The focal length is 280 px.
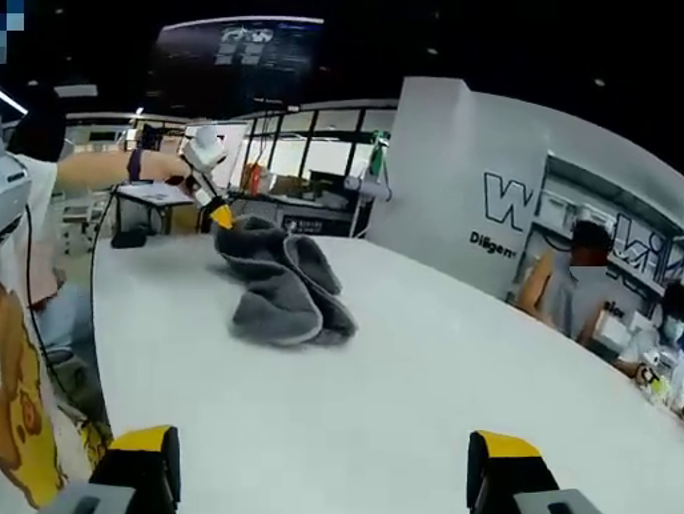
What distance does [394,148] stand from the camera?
2.876m

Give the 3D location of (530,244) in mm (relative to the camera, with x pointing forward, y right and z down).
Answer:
(1976, 1579, -164)

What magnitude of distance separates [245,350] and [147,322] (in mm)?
154

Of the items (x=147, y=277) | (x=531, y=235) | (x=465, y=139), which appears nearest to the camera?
(x=147, y=277)

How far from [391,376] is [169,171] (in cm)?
51.1

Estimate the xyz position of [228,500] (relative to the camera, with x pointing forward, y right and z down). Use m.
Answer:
(0.135, -0.083, 0.176)

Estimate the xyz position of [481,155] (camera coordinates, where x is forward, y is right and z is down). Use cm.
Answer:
(236.0, 134.0, -102.5)

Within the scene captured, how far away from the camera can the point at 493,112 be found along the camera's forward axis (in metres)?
2.243

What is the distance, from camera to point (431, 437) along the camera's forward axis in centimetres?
25.4

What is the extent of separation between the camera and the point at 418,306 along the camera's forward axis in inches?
26.20

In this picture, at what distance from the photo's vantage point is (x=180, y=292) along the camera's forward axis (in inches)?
17.11

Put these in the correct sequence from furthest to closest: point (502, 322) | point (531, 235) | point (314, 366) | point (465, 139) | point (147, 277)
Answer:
point (465, 139), point (531, 235), point (502, 322), point (147, 277), point (314, 366)

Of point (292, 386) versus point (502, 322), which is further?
point (502, 322)

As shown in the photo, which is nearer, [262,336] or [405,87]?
[262,336]

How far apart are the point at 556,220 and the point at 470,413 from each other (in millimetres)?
1975

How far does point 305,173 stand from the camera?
4408mm

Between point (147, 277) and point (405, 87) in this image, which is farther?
point (405, 87)

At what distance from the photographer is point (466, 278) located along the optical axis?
8.088 feet

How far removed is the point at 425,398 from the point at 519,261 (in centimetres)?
218.5

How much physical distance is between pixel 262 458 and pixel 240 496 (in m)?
0.044

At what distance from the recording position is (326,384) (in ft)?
1.023

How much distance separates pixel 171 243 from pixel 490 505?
0.838 meters

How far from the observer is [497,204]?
2288 millimetres
